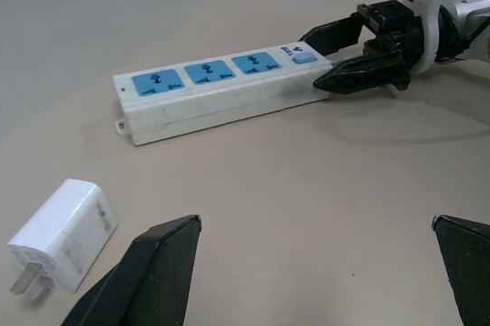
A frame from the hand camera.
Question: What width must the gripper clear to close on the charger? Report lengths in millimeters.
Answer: Approx. 39 mm

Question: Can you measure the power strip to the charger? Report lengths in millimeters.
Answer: Approx. 160 mm

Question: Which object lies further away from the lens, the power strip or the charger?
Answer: The power strip

